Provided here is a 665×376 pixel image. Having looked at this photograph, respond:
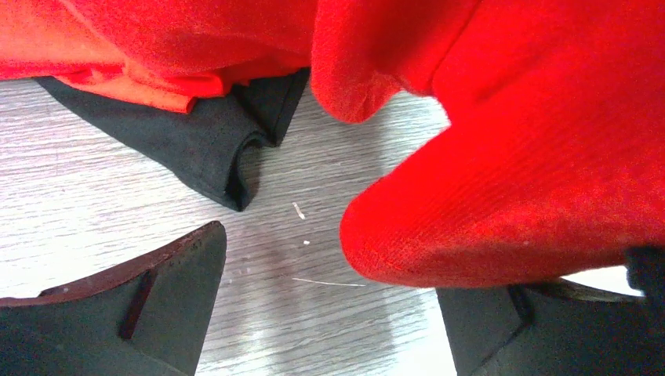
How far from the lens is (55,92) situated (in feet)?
0.606

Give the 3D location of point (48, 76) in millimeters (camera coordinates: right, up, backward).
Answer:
(-156, 63, -184)

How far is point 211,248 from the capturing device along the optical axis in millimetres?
131

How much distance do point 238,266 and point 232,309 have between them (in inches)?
0.81

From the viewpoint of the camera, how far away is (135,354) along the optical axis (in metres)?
0.081

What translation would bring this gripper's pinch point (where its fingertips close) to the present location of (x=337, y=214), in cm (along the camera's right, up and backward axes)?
(0.5, 0.5, -3.7)

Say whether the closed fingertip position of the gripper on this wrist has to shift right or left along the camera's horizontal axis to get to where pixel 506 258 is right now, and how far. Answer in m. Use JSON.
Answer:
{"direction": "right", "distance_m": 0.035}

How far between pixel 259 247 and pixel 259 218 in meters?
0.015

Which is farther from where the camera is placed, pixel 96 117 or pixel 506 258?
pixel 96 117

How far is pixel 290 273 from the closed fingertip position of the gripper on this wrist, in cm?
4.0

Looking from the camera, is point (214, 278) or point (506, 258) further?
point (214, 278)

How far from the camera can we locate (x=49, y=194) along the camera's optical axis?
17.9 cm

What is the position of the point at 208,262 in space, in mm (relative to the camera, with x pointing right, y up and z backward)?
(-47, -27, -128)

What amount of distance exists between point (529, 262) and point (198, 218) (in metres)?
0.159

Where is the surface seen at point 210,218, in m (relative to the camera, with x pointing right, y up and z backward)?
(-0.065, -0.015, -0.180)

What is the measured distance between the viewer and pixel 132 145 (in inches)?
7.14

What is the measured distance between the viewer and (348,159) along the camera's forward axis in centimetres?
19.8

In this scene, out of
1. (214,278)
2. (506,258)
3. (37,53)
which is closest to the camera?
(506,258)

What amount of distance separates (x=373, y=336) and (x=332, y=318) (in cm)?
2.2

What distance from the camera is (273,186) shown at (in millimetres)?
189

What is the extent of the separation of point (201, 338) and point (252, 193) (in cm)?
8.3

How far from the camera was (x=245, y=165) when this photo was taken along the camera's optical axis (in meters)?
0.192

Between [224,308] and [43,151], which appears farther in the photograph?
[43,151]

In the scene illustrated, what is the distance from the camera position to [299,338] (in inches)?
6.42

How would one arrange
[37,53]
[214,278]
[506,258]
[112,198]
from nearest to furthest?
[506,258]
[214,278]
[37,53]
[112,198]

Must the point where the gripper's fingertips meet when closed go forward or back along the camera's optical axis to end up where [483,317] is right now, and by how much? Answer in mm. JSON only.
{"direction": "back", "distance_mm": 52}

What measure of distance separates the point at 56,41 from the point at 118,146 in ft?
0.193
